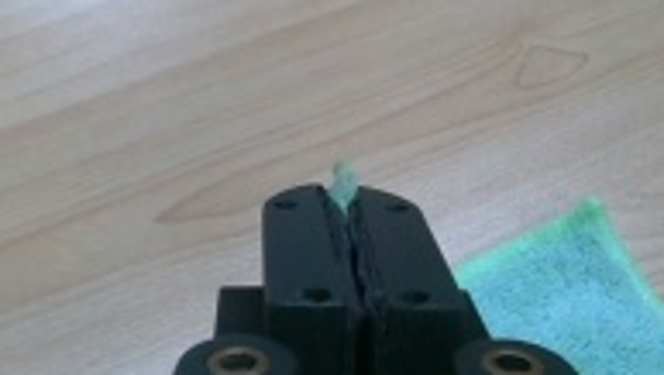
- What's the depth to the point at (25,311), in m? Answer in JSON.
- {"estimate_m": 0.184}
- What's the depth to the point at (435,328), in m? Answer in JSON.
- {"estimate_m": 0.085}
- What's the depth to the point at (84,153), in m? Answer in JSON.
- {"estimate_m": 0.212}
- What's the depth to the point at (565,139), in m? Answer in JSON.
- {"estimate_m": 0.244}
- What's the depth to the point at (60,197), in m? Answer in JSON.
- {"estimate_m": 0.203}
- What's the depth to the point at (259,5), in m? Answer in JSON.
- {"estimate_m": 0.254}
